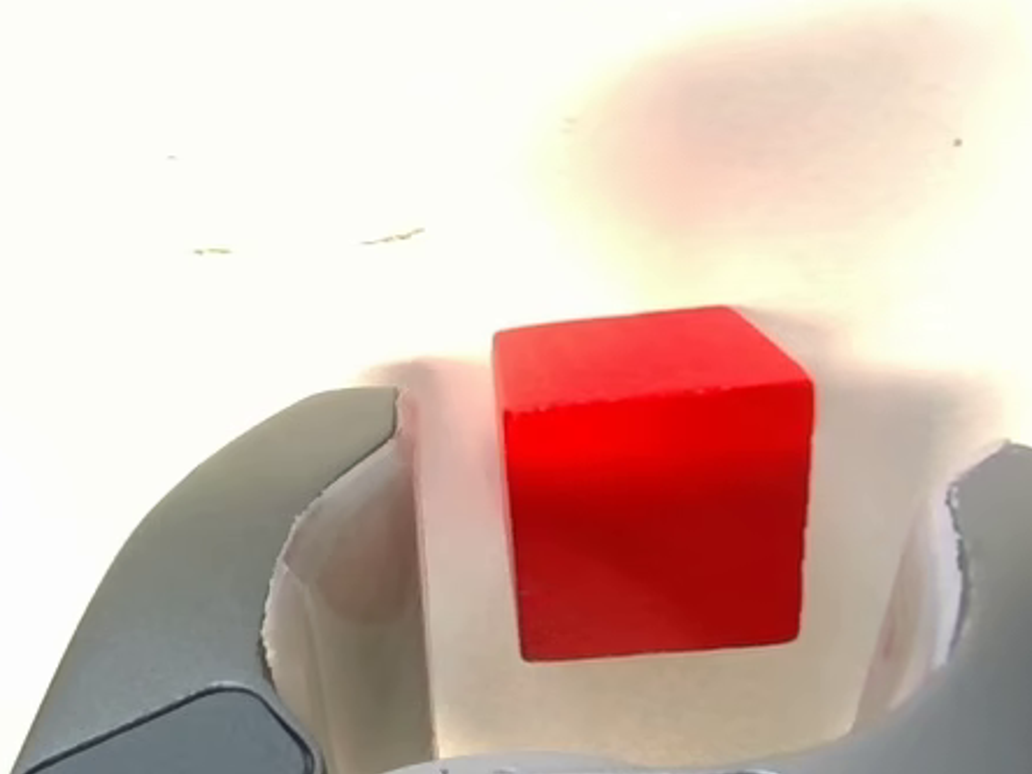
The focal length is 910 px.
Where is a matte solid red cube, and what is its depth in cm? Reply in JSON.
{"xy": [656, 433], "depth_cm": 11.8}
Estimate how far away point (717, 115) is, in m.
0.137
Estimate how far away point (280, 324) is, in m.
0.153
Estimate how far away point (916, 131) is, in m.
0.136
